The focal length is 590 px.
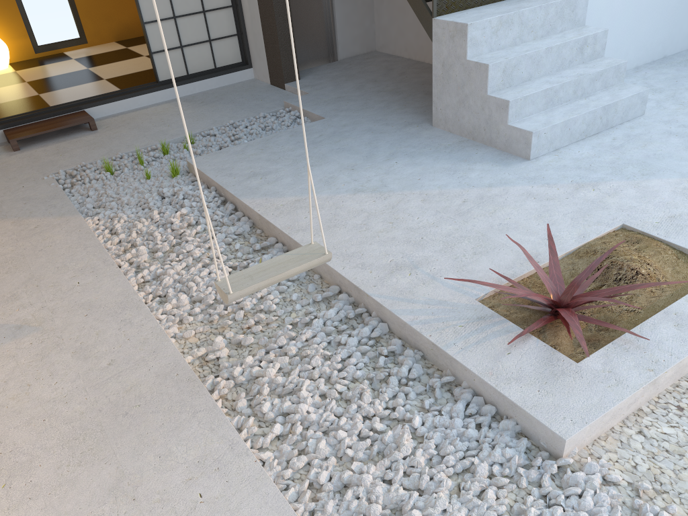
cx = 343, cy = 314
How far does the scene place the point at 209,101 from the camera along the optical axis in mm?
5643

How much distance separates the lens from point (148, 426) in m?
2.23

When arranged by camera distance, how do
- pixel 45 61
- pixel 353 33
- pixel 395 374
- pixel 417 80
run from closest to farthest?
1. pixel 395 374
2. pixel 417 80
3. pixel 353 33
4. pixel 45 61

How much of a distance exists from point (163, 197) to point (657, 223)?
9.85 ft

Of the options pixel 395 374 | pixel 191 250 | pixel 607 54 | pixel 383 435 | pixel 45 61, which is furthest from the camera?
pixel 45 61

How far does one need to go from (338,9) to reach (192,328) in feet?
14.8

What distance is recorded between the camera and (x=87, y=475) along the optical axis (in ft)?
6.77

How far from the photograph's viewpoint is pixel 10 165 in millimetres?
4697

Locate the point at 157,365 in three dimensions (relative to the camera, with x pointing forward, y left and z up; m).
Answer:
(2.52, 0.79, -0.22)

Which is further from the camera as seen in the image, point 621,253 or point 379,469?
point 621,253

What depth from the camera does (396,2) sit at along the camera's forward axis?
5.88m

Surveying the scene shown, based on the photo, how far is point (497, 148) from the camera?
155 inches

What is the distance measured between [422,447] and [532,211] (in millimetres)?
1698

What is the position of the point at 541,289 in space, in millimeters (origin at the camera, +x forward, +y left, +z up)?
(2659, -887, 108)

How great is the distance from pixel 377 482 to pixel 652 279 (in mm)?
1554

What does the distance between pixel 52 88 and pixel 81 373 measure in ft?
15.6

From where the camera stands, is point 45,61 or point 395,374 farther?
point 45,61

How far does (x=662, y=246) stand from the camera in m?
2.81

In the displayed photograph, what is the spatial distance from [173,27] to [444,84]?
300cm

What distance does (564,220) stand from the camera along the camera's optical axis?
3091mm

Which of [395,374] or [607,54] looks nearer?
[395,374]

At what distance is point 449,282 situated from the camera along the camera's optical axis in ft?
8.93

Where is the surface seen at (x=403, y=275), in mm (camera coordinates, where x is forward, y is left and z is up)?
(2800, -281, 181)
